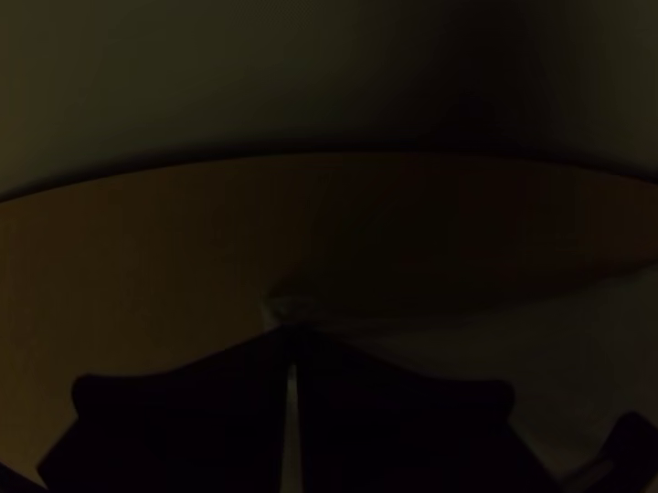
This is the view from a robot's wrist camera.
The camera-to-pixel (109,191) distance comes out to 14 cm.
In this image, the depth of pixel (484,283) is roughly 13 cm.
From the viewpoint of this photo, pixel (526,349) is 11 cm away.
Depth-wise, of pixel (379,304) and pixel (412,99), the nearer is pixel (379,304).
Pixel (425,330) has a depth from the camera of 11 cm.
